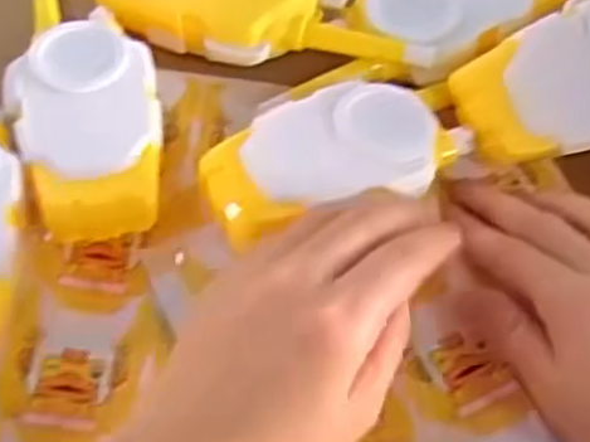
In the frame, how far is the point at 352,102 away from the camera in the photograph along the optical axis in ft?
1.319

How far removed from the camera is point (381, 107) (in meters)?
0.402

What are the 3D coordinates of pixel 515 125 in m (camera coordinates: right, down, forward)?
(0.098, -0.043, 0.407)

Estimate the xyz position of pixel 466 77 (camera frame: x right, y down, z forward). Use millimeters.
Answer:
(79, -67, 419)

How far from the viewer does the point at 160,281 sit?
0.388 m

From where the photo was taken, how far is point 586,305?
1.126 ft

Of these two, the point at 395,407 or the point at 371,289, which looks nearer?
the point at 371,289

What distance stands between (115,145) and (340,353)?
0.148 meters

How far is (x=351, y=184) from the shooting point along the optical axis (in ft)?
1.254

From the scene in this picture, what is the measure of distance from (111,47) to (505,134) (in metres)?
0.185

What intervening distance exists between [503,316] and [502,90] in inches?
4.07

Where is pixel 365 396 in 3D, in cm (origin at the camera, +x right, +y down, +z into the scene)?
(2.4, 6.0, 31.3)

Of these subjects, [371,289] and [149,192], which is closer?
[371,289]

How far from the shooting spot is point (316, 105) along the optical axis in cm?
40.2

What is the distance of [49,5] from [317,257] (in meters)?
0.223

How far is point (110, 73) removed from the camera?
15.82 inches

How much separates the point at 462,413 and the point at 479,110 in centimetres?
13.6

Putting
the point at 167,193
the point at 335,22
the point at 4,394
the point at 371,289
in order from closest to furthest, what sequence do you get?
the point at 371,289 → the point at 4,394 → the point at 167,193 → the point at 335,22

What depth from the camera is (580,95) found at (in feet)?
1.334

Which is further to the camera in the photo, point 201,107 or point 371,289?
point 201,107

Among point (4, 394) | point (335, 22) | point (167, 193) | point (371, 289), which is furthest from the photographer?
point (335, 22)

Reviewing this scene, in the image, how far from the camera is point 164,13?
427mm

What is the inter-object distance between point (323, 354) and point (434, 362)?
0.105 meters
